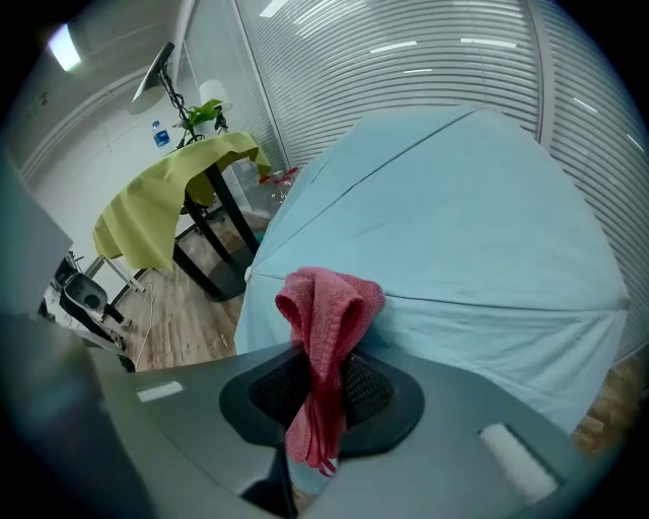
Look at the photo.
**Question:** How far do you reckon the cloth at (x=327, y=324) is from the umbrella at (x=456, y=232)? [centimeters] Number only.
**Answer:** 10.3

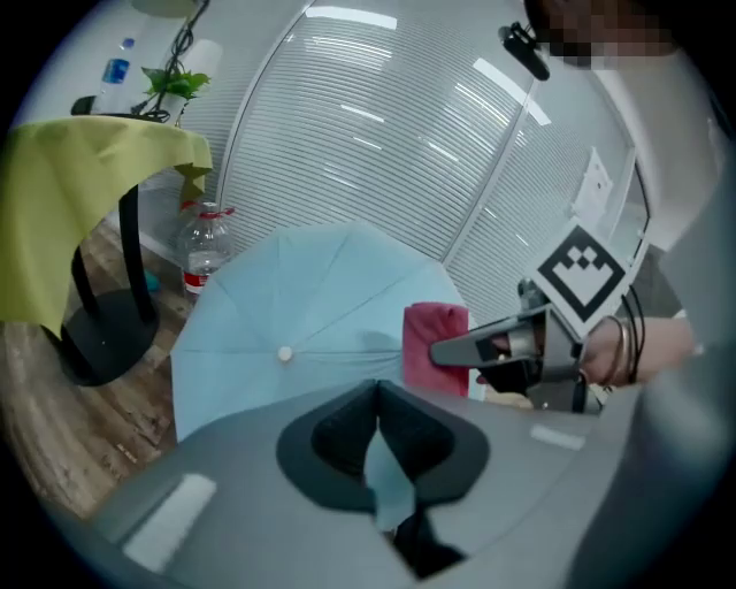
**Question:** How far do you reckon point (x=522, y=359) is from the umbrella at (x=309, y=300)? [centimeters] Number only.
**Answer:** 31.4

